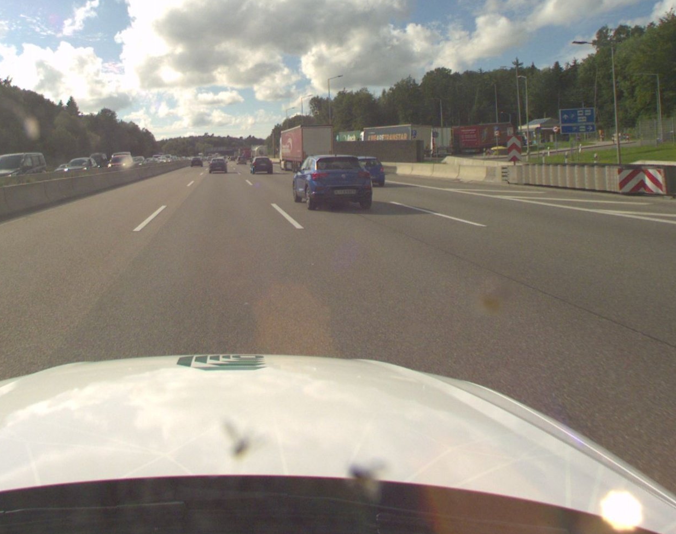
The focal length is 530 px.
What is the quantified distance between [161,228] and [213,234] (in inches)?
66.6

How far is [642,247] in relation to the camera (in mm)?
9651

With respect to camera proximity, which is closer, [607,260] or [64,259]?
[64,259]

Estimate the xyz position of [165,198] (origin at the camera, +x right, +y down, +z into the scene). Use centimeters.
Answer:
(-652, -243, 1917)

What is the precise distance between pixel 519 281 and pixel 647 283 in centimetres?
137

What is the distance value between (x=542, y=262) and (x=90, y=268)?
6.18 m

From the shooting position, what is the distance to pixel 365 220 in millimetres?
12632

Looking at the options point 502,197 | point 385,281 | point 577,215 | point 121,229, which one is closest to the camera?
point 385,281

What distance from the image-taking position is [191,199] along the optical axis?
61.4 feet

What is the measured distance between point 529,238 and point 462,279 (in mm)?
3842

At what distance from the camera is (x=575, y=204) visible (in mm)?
16519

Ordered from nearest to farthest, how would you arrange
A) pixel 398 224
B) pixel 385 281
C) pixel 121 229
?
pixel 385 281, pixel 121 229, pixel 398 224

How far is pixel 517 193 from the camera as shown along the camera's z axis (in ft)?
67.7

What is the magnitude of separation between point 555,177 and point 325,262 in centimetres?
1684

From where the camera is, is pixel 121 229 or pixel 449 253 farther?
pixel 121 229

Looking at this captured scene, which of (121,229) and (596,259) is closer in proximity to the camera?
(596,259)

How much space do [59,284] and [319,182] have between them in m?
8.16

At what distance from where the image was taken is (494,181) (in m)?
26.5

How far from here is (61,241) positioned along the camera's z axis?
360 inches

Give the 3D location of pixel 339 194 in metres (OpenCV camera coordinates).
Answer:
(-0.03, -1.78, 13.51)

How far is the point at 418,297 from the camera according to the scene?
20.0 ft

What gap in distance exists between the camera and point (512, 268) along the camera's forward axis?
25.4ft

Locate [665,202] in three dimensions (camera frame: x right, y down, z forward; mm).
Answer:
(8575, -1941, 16838)
